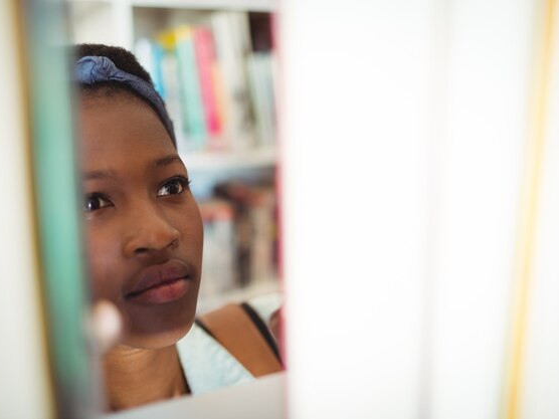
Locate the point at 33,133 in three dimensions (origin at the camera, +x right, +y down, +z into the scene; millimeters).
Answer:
(-210, -65, 387)

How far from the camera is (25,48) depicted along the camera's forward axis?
14.9 inches

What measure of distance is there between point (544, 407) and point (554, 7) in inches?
22.8

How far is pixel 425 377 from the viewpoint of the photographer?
624 mm

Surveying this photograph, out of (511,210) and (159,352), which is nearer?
(159,352)

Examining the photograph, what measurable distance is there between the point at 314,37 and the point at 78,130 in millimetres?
266

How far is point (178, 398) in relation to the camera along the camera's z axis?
1.78ft

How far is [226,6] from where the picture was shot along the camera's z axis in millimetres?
614

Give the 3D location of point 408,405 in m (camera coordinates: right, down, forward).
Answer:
(0.18, 0.27, 0.62)

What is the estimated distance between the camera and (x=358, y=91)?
530 mm

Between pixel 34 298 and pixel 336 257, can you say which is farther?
pixel 336 257

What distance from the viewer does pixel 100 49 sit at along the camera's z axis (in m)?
0.44

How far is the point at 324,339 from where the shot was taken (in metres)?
0.56

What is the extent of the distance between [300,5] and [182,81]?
21 cm

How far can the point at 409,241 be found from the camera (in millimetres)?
588

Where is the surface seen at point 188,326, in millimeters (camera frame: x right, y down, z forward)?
(-105, 134, 519)

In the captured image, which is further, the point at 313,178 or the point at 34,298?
the point at 313,178

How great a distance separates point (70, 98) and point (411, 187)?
0.40 metres

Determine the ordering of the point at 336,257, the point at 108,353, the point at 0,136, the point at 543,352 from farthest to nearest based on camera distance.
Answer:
the point at 543,352 → the point at 336,257 → the point at 108,353 → the point at 0,136

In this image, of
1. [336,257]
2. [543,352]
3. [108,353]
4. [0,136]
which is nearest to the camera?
[0,136]

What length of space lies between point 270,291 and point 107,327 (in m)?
0.25

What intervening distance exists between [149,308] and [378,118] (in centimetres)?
34

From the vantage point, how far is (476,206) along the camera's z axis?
1.99 ft
